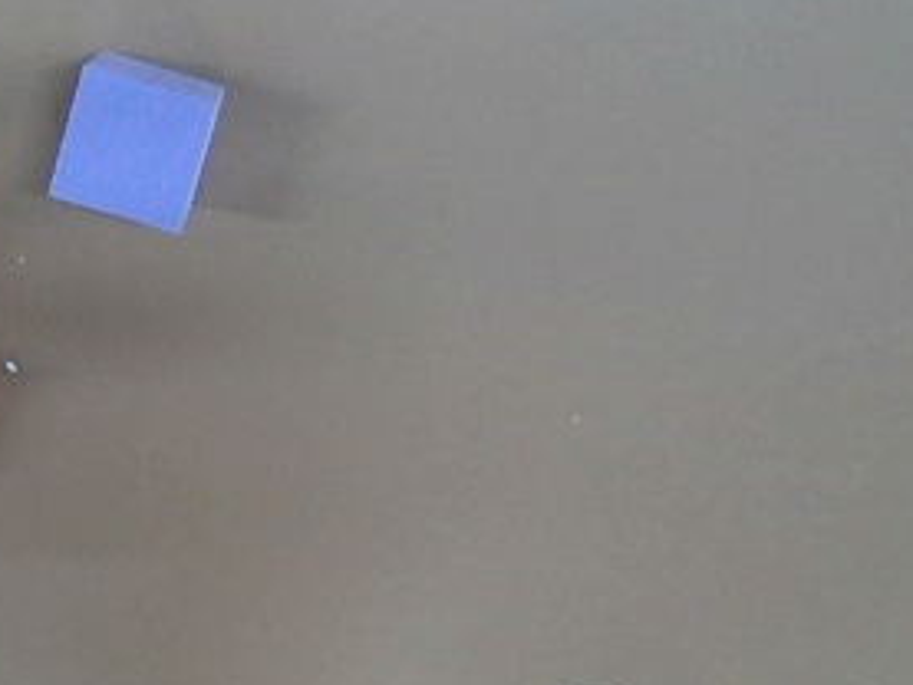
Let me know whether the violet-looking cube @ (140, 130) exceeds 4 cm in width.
yes
